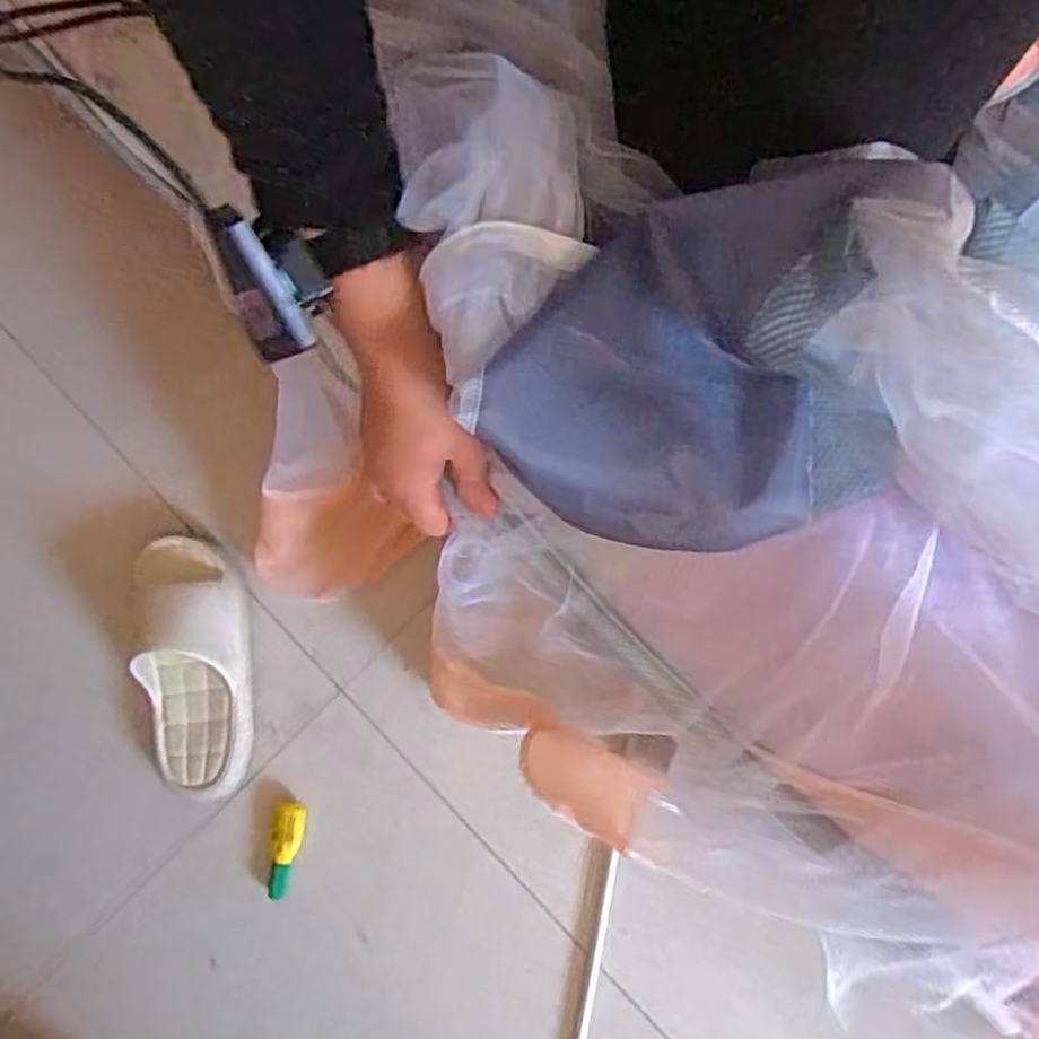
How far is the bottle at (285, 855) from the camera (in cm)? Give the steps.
Opposite edges: (292, 799), (278, 900)
True size across the line of sight ≈ 10.9 cm
Size in the image = sqrt((292 - 278)^2 + (900 - 799)^2) = 102 px
Focal length ≈ 810 px
Depth = focal length * true size / size in the image = 810 * 10.9 / 102 = 86.6 cm
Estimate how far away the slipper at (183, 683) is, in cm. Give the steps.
Opposite edges: (183, 534), (200, 798)
True size across the line of sight ≈ 28.4 cm
Size in the image = sqrt((200 - 183)^2 + (798 - 534)^2) = 265 px
Depth = focal length * true size / size in the image = 810 * 28.4 / 265 = 86.8 cm
